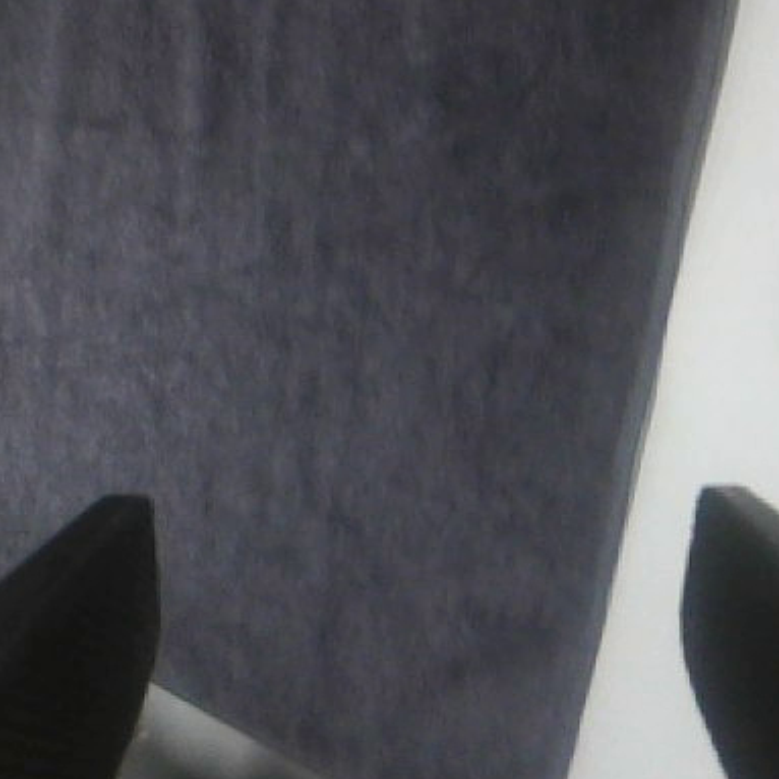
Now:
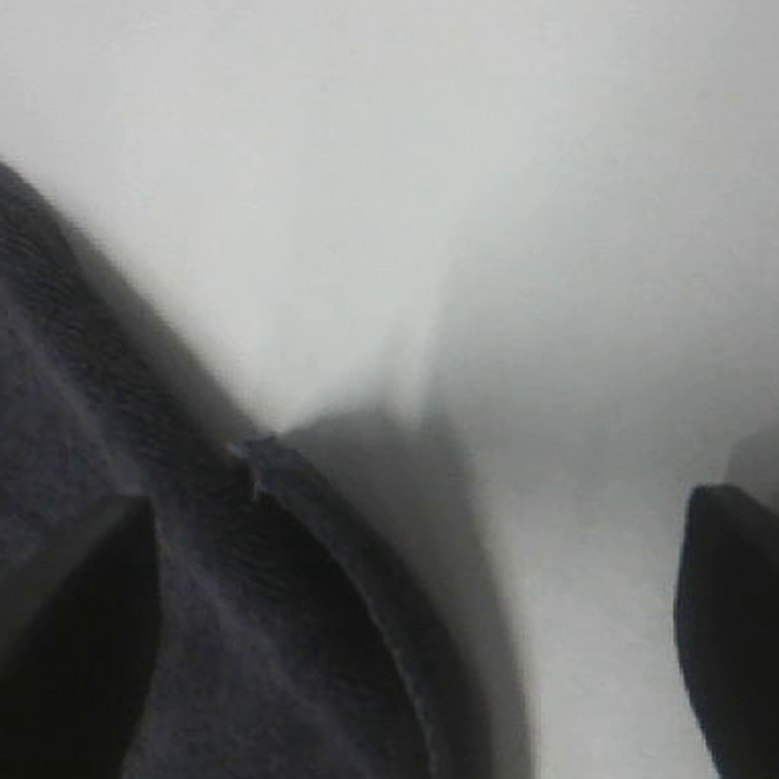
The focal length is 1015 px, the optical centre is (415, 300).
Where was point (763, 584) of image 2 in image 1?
on the gripper
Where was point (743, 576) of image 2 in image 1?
on the gripper
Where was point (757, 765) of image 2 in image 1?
on the gripper
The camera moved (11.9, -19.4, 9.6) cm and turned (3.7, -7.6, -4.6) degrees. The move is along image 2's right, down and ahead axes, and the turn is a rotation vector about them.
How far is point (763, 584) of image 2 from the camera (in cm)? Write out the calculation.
Same point in image 1: it moves with the camera, so can't triangulate
Depth: about 9.7 cm
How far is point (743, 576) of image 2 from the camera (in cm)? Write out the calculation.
Same point in image 1: it moves with the camera, so can't triangulate
Depth: about 10.2 cm
